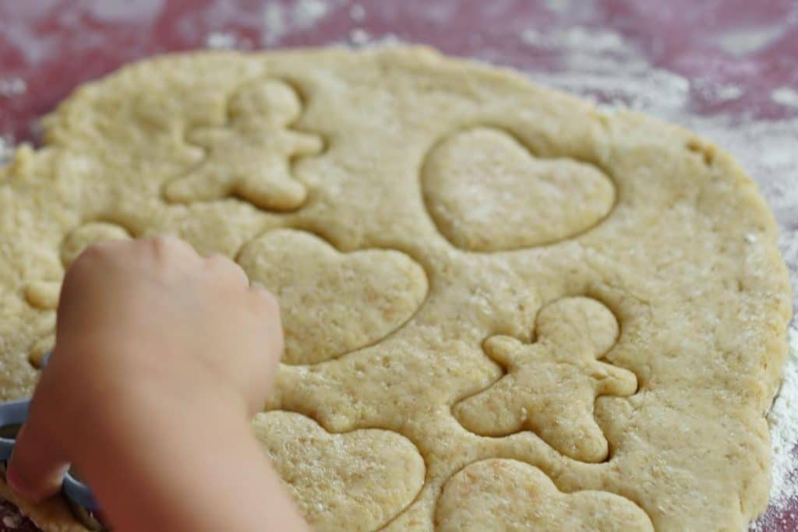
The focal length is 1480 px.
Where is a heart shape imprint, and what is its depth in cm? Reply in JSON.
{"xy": [333, 293], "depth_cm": 43.5}
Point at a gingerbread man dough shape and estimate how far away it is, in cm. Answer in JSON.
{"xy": [552, 380], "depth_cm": 40.9}
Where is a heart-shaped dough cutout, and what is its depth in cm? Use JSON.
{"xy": [510, 192], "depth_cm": 46.1}
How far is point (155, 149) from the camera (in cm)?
48.4
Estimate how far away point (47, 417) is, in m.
0.352
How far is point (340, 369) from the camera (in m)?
0.416
